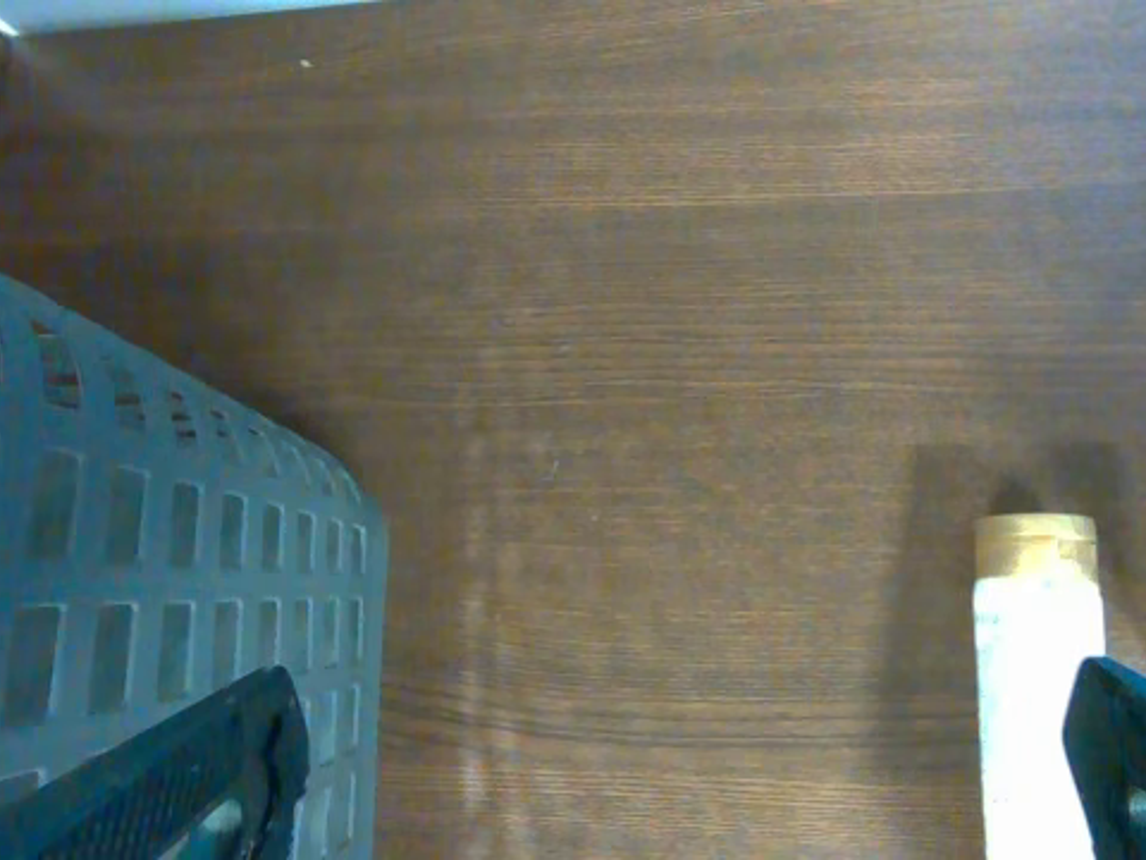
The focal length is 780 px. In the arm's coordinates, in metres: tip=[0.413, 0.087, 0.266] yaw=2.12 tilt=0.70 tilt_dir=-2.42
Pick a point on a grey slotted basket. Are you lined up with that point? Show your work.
Grey slotted basket: at (153, 536)
Spot straight below the gripper: (771, 639)
Gap right in the picture: about -0.167 m
Gap up in the picture: about 0.030 m
Picture right, in the arm's axes = (cos(yaw), sin(yaw)) = (cos(2.12), sin(2.12)) = (-0.522, 0.853)
Picture up, in the arm's axes = (-sin(yaw), cos(yaw)) = (-0.853, -0.522)
Move = gap right * picture right + gap up * picture up = -0.167 * (-0.522, 0.853) + 0.030 * (-0.853, -0.522) = (0.062, -0.158) m
Target = tip + move = (0.413, 0.087) + (0.062, -0.158) = (0.475, -0.071) m
Length of the move = sqrt(0.062^2 + (-0.158)^2) = 0.170 m
Lined up (within 0.02 m)? 0.170 >= 0.02, so no
